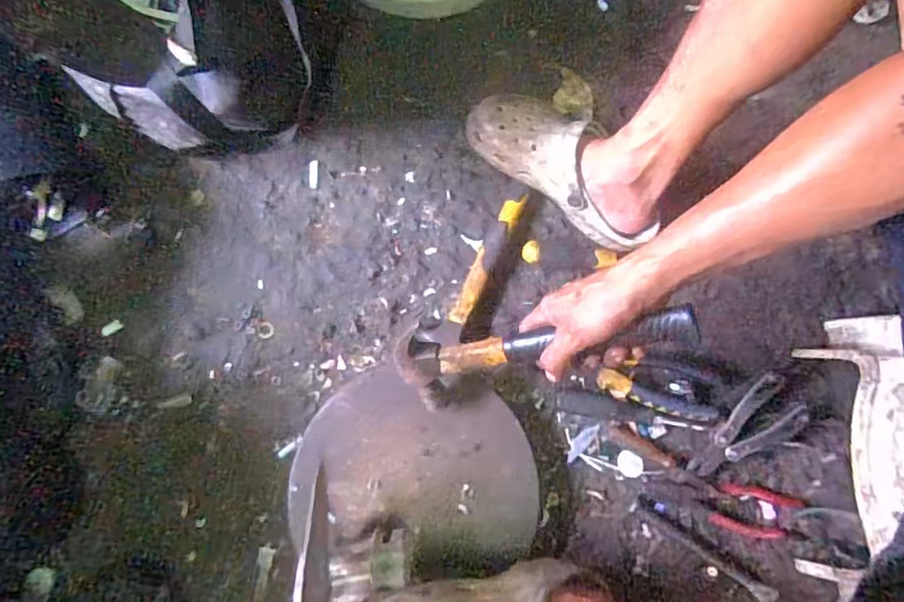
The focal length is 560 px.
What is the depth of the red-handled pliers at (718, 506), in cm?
60.7
